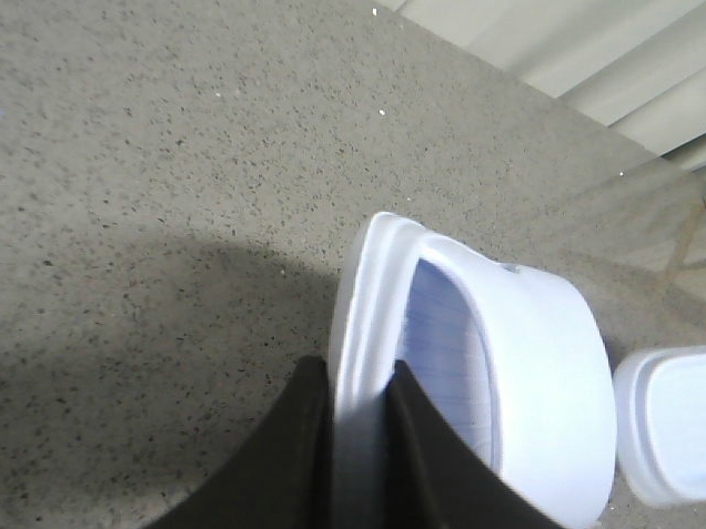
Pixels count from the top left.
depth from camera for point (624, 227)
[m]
Maybe 0.625m.
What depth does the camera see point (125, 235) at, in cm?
The depth is 24.0cm.
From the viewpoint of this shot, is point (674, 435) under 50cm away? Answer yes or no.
yes
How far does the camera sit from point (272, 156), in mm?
312mm from the camera.
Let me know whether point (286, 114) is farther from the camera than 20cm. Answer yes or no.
yes
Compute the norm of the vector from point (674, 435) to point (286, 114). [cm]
~30.4cm
